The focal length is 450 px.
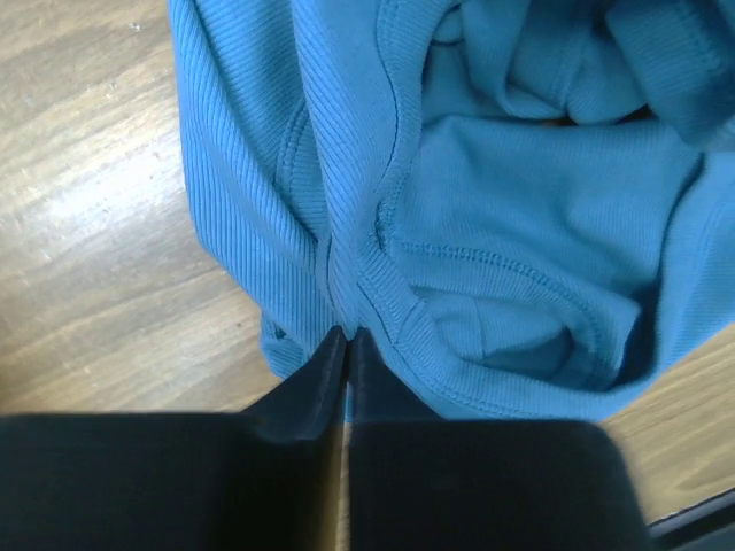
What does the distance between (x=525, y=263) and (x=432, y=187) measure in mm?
47

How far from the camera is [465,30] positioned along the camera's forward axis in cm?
14.7

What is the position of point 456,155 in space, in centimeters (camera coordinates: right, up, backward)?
(3.2, 4.6, -16.6)

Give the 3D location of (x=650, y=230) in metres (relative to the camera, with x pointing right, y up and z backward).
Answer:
(0.110, 0.020, -0.175)

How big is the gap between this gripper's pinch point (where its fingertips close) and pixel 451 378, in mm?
51

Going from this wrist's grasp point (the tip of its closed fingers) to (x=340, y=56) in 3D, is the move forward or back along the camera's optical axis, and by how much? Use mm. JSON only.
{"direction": "back", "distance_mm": 36}

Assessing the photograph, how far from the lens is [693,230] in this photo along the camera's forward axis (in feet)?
0.58

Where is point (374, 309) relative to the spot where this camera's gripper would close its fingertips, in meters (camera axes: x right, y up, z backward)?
(0.008, 0.009, -0.004)

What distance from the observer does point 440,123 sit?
6.37 inches

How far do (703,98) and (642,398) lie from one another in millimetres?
151

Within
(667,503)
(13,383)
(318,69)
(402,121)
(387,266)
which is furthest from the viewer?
(667,503)

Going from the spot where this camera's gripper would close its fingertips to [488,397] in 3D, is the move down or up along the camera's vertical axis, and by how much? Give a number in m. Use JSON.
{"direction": "down", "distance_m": 0.027}

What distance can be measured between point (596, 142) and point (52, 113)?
0.642ft

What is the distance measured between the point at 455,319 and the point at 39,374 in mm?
171

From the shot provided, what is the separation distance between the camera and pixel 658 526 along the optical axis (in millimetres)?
256

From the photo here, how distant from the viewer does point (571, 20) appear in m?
0.15

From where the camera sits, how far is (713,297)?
0.601ft

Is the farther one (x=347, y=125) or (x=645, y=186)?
(x=645, y=186)

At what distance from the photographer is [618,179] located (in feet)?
0.56

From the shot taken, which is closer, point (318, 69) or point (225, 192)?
point (318, 69)

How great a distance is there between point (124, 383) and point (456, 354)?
140 millimetres

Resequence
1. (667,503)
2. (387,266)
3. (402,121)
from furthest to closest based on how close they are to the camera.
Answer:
(667,503) → (387,266) → (402,121)

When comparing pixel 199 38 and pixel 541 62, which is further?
pixel 541 62

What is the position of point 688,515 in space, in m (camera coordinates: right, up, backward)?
(0.183, -0.136, -0.257)

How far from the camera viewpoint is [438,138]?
16.2 centimetres

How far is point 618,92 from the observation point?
0.16 meters

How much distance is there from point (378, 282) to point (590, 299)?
0.285 ft
